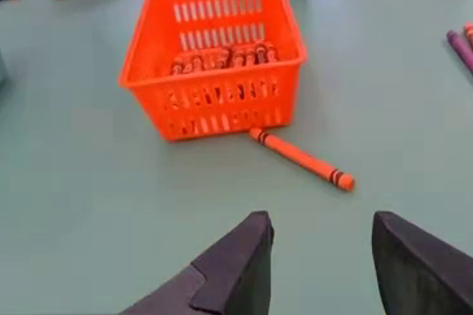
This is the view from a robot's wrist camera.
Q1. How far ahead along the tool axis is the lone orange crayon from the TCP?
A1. Around 19.5 centimeters.

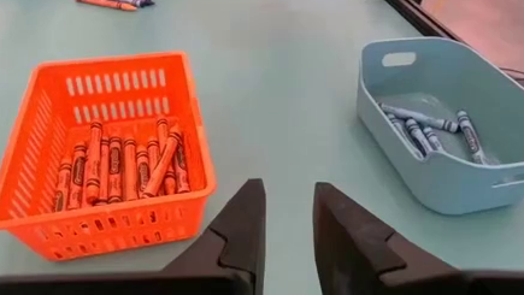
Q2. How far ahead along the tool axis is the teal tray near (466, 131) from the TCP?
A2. Around 20.5 centimeters.

